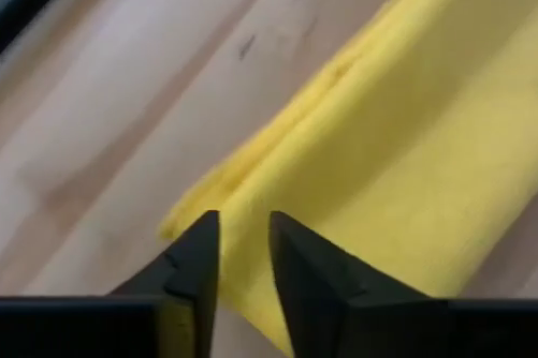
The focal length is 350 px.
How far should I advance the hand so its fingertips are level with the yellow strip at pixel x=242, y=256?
0.5 in
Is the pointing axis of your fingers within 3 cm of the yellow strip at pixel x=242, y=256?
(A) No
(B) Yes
B
